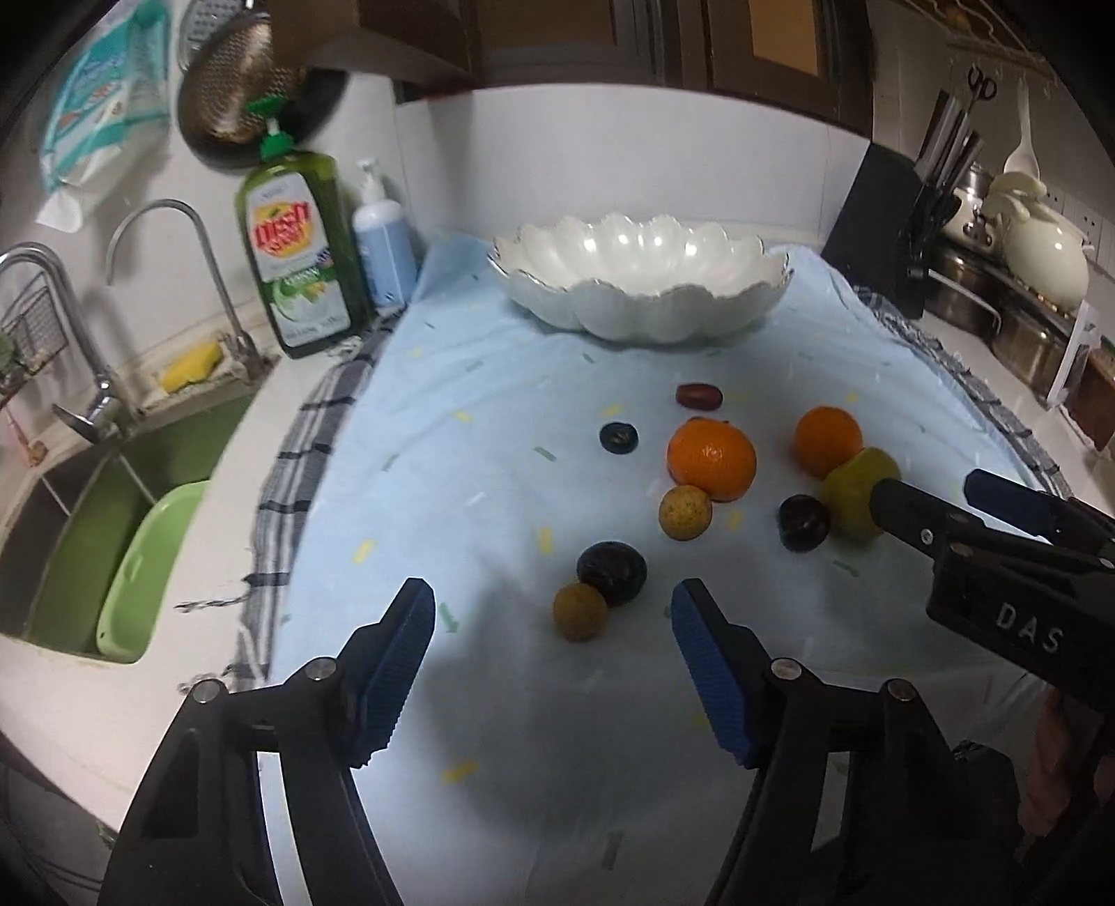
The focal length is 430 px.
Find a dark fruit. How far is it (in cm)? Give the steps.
Position in the image: (613, 567)
Edge pixels: (596, 589), (632, 547)
Size in the image = √((632 − 596)² + (589 − 547)²) = 55 px
True size ≈ 2.3 cm
Distance from the camera = focal length × true size ÷ size in the image = 430 × 2.3 ÷ 55 = 18.0 cm
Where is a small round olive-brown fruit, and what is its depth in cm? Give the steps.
Position in the image: (578, 605)
Edge pixels: (556, 623), (604, 599)
Size in the image = √((604 − 556)² + (623 − 599)²) = 54 px
True size ≈ 2.1 cm
Distance from the camera = focal length × true size ÷ size in the image = 430 × 2.1 ÷ 54 = 16.7 cm
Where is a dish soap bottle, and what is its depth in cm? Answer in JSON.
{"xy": [300, 247], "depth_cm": 32.3}
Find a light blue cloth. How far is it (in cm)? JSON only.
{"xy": [543, 769], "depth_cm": 12.9}
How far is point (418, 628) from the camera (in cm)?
10.0
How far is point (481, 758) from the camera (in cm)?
13.3
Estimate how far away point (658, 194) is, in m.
0.456
